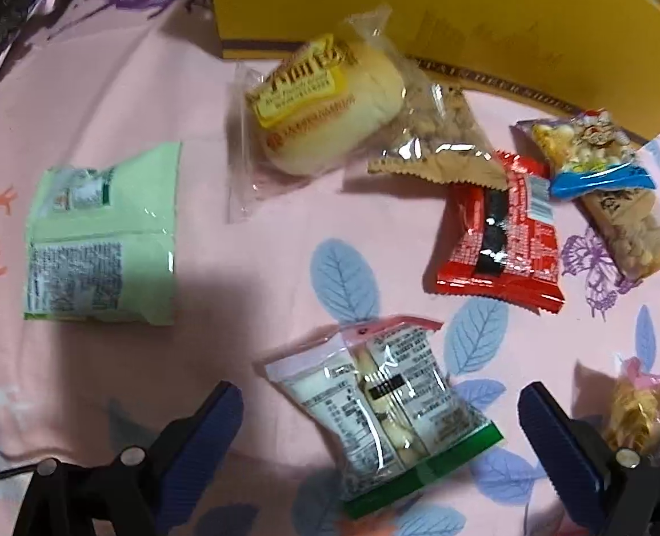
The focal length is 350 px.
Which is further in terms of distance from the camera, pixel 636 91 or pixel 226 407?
pixel 636 91

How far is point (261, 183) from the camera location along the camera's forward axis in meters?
0.166

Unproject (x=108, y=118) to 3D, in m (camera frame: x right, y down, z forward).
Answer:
(-0.143, -0.094, 0.175)

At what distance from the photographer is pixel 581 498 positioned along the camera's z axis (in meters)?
0.054

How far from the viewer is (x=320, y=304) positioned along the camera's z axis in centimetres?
15.1

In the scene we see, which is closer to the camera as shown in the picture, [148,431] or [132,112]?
[148,431]

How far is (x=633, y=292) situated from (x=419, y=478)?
0.585 feet

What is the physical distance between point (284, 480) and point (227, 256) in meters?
0.101

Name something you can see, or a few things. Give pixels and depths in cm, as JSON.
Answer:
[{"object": "pale green packet", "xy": [99, 243], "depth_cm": 14.0}, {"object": "red packet", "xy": [498, 236], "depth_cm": 14.0}, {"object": "wrapped bun", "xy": [315, 104], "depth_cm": 13.0}, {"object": "brown nut packet", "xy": [435, 132], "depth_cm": 14.7}, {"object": "blue-and-yellow packet", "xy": [590, 151], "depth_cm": 15.1}]

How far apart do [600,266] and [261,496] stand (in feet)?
0.722

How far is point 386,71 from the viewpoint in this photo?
0.426 feet

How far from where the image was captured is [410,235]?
16.2 centimetres

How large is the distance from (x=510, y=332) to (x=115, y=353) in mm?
189

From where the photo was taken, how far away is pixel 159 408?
5.27 inches

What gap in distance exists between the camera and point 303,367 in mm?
130

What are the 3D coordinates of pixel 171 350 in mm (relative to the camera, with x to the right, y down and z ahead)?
(-71, 35, 142)

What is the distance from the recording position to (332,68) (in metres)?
0.128

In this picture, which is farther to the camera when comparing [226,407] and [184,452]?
[226,407]
